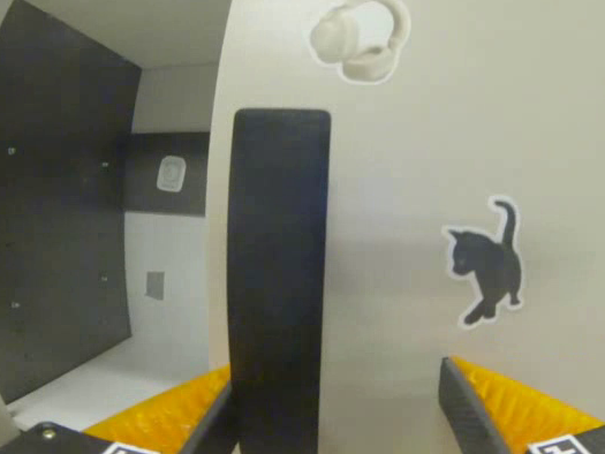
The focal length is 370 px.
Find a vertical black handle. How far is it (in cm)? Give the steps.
Position in the image: (278, 140)
Edges: (227, 283), (321, 287)
Apparent size = sqrt((321 - 227)^2 + (287 - 283)^2) = 94 px
Real size: about 3.1 cm
Depth = focal length * real size / apparent size = 370 * 3.1 / 94 = 12.2 cm
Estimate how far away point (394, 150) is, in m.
0.14
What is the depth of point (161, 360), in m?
0.42
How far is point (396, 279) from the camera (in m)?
0.14
